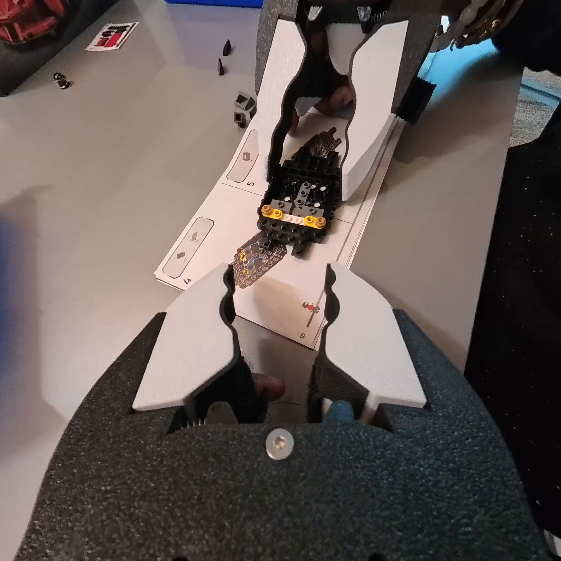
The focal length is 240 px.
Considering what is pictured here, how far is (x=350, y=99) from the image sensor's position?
0.197m

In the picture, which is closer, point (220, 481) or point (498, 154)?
point (220, 481)

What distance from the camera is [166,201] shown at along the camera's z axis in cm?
20.3

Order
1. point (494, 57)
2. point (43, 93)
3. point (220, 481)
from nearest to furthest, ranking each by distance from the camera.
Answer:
point (220, 481)
point (494, 57)
point (43, 93)

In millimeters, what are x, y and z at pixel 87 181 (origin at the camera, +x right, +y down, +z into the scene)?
(-183, -94, 223)

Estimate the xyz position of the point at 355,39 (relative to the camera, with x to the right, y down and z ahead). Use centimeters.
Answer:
(4.8, -15.3, 15.0)

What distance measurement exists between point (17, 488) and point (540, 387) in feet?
0.959

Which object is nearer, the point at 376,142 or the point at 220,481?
the point at 220,481

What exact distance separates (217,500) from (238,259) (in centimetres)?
14.3

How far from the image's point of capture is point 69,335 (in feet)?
0.550

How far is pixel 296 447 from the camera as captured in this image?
0.162 feet

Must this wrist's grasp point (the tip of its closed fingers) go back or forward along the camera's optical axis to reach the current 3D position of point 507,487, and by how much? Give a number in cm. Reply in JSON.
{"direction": "back", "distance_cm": 9.8}

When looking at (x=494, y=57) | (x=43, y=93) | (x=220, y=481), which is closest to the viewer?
(x=220, y=481)

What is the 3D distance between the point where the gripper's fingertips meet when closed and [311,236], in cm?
3.9

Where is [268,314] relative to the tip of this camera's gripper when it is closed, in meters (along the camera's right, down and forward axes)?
(-0.007, 0.031, 0.011)

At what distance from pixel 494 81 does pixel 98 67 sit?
43.9 cm

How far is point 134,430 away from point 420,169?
22.7cm

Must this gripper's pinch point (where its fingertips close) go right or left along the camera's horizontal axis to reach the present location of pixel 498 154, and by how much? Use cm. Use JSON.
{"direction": "right", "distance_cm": 16.5}

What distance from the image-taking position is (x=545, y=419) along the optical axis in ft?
0.382

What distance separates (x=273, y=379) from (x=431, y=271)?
121mm

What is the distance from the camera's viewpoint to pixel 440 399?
6.1cm

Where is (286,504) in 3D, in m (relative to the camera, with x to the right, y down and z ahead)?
(0.001, 0.040, 0.042)

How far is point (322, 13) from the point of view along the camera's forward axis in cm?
13.8

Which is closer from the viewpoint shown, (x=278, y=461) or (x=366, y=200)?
(x=278, y=461)

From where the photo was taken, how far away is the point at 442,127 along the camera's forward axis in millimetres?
195

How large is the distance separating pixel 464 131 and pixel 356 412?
0.782 ft

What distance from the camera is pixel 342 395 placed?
0.070m
